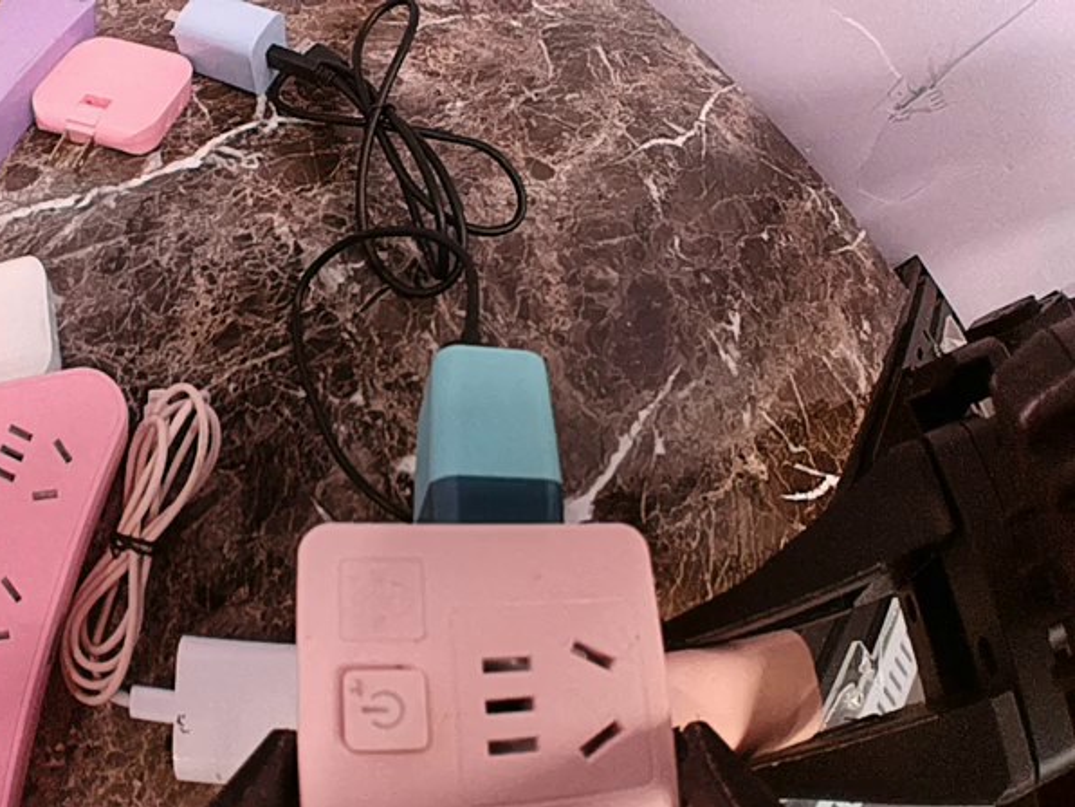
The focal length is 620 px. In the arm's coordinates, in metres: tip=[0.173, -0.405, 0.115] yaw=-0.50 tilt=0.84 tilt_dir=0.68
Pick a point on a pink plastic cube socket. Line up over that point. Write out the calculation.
Pink plastic cube socket: at (484, 717)
Where the gripper would land: (496, 764)
Gap right in the picture ≈ -0.006 m
Gap up in the picture ≈ 0.009 m
Picture right, in the arm's axes = (cos(yaw), sin(yaw)) = (cos(-0.50), sin(-0.50)) = (0.878, -0.479)
Picture up, in the arm's axes = (-sin(yaw), cos(yaw)) = (0.479, 0.878)
Move = gap right × picture right + gap up × picture up = -0.006 × (0.878, -0.479) + 0.009 × (0.479, 0.878) = (-0.001, 0.011) m
Goal = tip + move = (0.173, -0.405) + (-0.001, 0.011) = (0.172, -0.394) m
Length of the move = √((-0.001)² + 0.011²) = 0.011 m
Lined up before moving (within 0.02 m)? 0.011 < 0.02, so yes
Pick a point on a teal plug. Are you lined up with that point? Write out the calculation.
Teal plug: at (487, 441)
Where the gripper would land: (496, 764)
Gap right in the picture ≈ 0.003 m
Gap up in the picture ≈ 0.060 m
Picture right, in the arm's axes = (cos(yaw), sin(yaw)) = (cos(-0.50), sin(-0.50)) = (0.878, -0.479)
Picture up, in the arm's axes = (-sin(yaw), cos(yaw)) = (0.479, 0.878)
Move = gap right × picture right + gap up × picture up = 0.003 × (0.878, -0.479) + 0.060 × (0.479, 0.878) = (0.031, 0.051) m
Goal = tip + move = (0.173, -0.405) + (0.031, 0.051) = (0.204, -0.354) m
Length of the move = √(0.031² + 0.051²) = 0.060 m
Lined up (within 0.02 m)? 0.060 ≥ 0.02, so no
